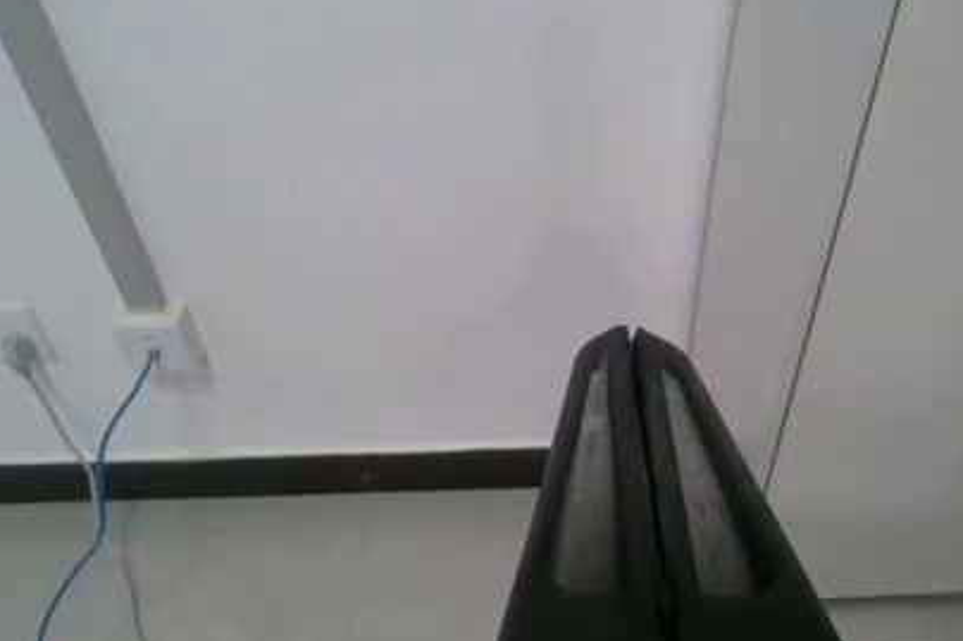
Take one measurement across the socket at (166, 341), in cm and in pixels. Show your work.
Real span ≈ 6.4 cm
Opposite edges: (125, 354), (196, 333)
Apparent span = √((196 − 125)² + (354 − 333)²) = 74 px
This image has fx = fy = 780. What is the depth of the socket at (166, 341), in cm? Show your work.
Distance from the camera = focal length × real span ÷ apparent span = 780 × 6.4 ÷ 74 = 67.5 cm
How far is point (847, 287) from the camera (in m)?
0.412
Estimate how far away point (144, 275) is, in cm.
63.5
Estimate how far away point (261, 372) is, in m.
0.720
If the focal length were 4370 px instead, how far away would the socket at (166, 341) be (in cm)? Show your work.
Distance from the camera = focal length × real span ÷ apparent span = 4370 × 6.4 ÷ 74 = 377.9 cm
